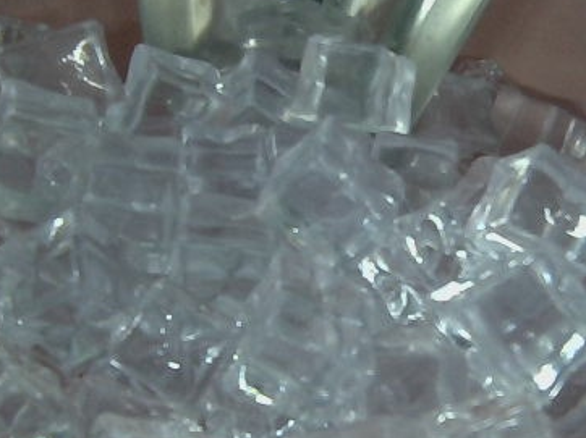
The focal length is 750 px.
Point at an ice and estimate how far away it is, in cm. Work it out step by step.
Position in the image: (374, 99)
Endpoints: (300, 77), (411, 91)
Apparent size = sqrt((411 - 300)**2 + (91 - 77)**2) = 112 px
Real size ~ 2.9 cm
Distance from the camera = focal length * real size / apparent size = 750 * 2.9 / 112 = 19.4 cm
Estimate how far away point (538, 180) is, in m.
0.179
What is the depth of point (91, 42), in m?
0.186
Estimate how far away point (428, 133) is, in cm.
20.4
